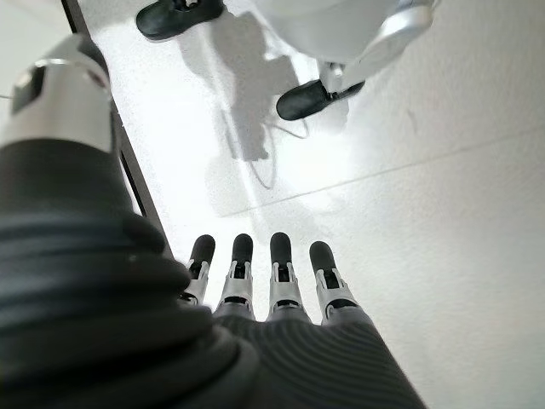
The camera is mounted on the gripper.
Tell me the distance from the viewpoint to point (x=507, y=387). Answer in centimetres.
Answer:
Estimated at 61.8 centimetres.
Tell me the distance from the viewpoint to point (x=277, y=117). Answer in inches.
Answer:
Depth: 22.9 inches.
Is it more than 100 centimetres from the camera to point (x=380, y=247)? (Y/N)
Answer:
N.
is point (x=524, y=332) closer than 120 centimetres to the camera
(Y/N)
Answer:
Y.
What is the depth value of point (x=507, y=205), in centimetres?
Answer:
It's roughly 56.2 centimetres from the lens.
